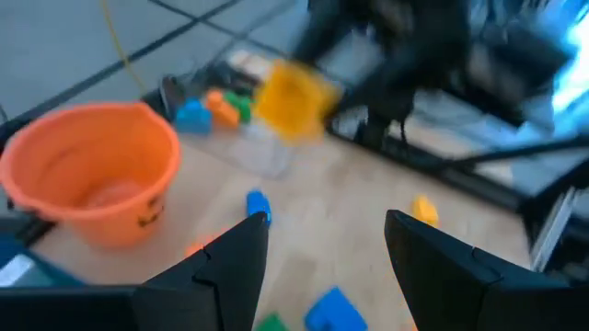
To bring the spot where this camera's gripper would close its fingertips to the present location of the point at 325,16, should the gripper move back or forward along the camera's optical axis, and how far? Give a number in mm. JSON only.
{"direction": "forward", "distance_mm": 59}

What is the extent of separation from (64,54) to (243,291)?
2.399 metres

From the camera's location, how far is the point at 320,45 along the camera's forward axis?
0.175 m

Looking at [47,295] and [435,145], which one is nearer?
[47,295]

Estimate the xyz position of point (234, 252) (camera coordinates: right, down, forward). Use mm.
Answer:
(-15, 20, 72)

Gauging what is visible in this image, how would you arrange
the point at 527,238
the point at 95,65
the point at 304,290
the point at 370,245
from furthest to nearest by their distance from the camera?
the point at 95,65, the point at 527,238, the point at 370,245, the point at 304,290

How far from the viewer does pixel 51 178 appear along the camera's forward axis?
352 mm

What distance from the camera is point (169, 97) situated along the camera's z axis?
1.684 feet

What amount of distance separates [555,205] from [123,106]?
0.740 meters

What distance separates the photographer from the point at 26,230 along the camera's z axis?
367 millimetres

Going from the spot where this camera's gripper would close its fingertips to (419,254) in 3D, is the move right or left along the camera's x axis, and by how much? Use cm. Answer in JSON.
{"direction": "right", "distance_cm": 2.3}

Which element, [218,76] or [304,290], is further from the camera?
[218,76]

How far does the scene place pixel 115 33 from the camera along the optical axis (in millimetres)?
2110

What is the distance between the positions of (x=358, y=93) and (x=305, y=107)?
29mm

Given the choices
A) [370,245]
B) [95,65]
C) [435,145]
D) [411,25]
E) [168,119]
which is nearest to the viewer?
[411,25]

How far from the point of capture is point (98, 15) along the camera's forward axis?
86.93 inches

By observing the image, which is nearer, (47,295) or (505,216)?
(47,295)

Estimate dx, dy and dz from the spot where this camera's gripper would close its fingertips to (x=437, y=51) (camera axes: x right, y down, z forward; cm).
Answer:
(6.3, -8.0, 4.4)

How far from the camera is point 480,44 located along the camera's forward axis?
0.158 m

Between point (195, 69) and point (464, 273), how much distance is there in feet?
2.002

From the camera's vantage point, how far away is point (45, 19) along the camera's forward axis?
2021 millimetres

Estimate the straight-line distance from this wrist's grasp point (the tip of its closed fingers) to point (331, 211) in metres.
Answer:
0.411

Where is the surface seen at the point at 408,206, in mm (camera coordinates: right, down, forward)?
(211, 72, 563)

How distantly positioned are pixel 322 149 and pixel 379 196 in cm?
14.6

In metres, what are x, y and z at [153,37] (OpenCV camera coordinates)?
(-1.063, -0.972, 2.186)

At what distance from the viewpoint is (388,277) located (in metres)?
0.458

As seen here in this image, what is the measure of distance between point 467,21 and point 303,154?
452 mm
